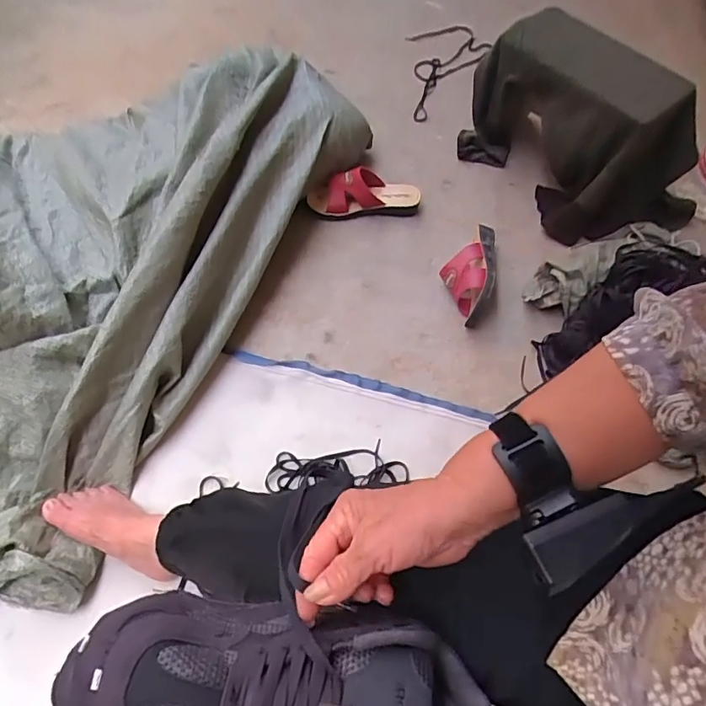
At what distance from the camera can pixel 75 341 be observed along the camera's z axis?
0.710 m

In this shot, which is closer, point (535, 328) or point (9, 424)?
point (9, 424)

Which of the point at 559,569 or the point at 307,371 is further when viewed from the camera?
the point at 307,371

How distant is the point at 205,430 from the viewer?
2.633 ft

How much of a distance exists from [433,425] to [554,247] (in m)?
0.531

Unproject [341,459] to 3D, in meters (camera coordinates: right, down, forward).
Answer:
(-0.018, 0.165, 0.776)

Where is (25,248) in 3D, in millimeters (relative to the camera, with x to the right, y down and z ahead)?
(-493, -157, 754)

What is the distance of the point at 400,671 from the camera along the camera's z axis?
1.020 ft

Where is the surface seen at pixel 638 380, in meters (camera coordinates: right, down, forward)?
(0.168, 0.016, 0.294)

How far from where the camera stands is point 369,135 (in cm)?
112.2

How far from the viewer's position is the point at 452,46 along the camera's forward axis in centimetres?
176.9

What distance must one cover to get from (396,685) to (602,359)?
0.236 metres

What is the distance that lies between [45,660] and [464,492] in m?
0.634

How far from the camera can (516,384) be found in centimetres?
88.8

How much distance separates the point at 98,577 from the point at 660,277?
3.311ft

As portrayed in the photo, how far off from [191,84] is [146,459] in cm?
74.9

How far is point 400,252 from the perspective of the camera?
1030mm

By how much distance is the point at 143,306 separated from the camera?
0.742m

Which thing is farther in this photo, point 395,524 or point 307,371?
point 307,371

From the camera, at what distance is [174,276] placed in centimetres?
77.4

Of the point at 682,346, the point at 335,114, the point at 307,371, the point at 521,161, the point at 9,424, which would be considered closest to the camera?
the point at 682,346

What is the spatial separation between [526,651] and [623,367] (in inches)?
7.81

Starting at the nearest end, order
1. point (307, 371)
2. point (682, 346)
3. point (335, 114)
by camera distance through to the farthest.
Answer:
point (682, 346)
point (307, 371)
point (335, 114)
